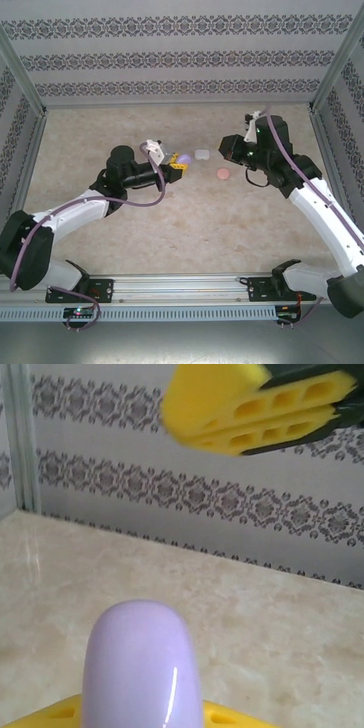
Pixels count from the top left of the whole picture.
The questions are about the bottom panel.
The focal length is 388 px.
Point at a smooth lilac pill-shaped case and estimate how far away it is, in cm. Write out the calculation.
Pixel: (141, 703)
Edge pixels: (81, 704), (202, 704)
Apparent span = 202 − 81 = 121 px
Actual span ≈ 1.9 cm
Distance = focal length × actual span ÷ apparent span = 388 × 1.9 ÷ 121 = 6.1 cm
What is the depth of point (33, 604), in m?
0.518
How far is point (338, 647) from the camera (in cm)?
47.7
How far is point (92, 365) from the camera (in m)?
0.642
